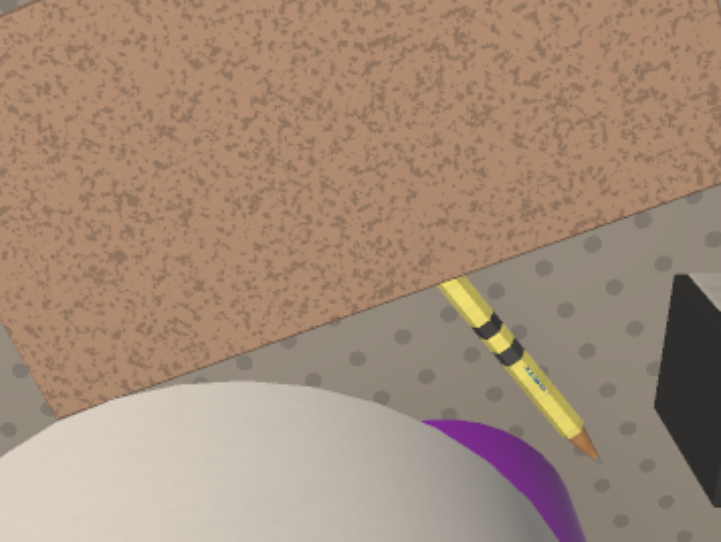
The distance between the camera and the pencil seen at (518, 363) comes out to 0.28 meters.
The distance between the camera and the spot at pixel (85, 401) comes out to 0.21 meters.
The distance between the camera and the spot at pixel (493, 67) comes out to 0.19 meters.
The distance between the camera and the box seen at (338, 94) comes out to 0.19 meters.
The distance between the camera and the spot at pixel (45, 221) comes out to 0.20 meters.
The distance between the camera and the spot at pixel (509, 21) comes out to 0.18 meters.
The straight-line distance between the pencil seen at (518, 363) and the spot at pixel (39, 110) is 0.16 meters.
